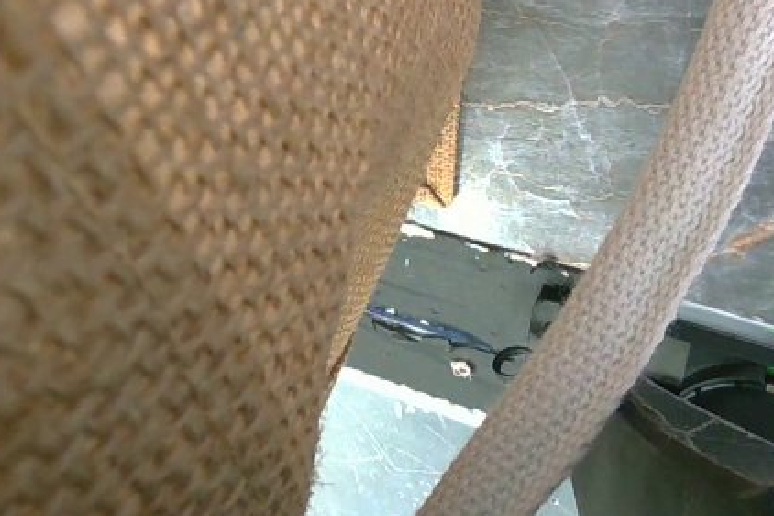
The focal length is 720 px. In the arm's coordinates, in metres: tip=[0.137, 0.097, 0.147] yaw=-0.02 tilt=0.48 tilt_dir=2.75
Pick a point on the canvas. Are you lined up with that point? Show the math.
Canvas: pixel (105, 201)
Spot straight below the gripper: (586, 83)
Error right in the picture ~ 0.007 m (measured parallel to the ground, though from here the point appears left of the landing spot)
Error up in the picture ~ 0.081 m (measured parallel to the ground, though from here the point appears below the landing spot)
Picture right, in the arm's axes = (cos(yaw), sin(yaw)) = (cos(-0.02), sin(-0.02)) = (1.000, -0.020)
Picture up, in the arm's axes = (-sin(yaw), cos(yaw)) = (0.020, 1.000)
Move = error right * picture right + error up * picture up = 0.007 * (1.000, -0.020) + 0.081 * (0.020, 1.000) = (0.009, 0.081) m
New position = tip + move = (0.137, 0.097) + (0.009, 0.081) = (0.146, 0.178) m
Length of the move = sqrt(0.009**2 + 0.081**2) = 0.081 m
Lined up (within 0.02 m)? 0.081 >= 0.02, so no
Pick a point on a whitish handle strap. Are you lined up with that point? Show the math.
Whitish handle strap: pixel (690, 201)
Spot straight below the gripper: (586, 83)
Error right in the picture ~ 0.045 m
Error up in the picture ~ 0.053 m (measured parallel to the ground, though from here the point appears below the landing spot)
Picture right, in the arm's axes = (cos(yaw), sin(yaw)) = (cos(-0.02), sin(-0.02)) = (1.000, -0.020)
Picture up, in the arm's axes = (-sin(yaw), cos(yaw)) = (0.020, 1.000)
Move = error right * picture right + error up * picture up = 0.045 * (1.000, -0.020) + 0.053 * (0.020, 1.000) = (0.046, 0.052) m
New position = tip + move = (0.137, 0.097) + (0.046, 0.052) = (0.183, 0.149) m
Length of the move = sqrt(0.046**2 + 0.052**2) = 0.069 m
Lined up (within 0.02 m)? 0.069 >= 0.02, so no
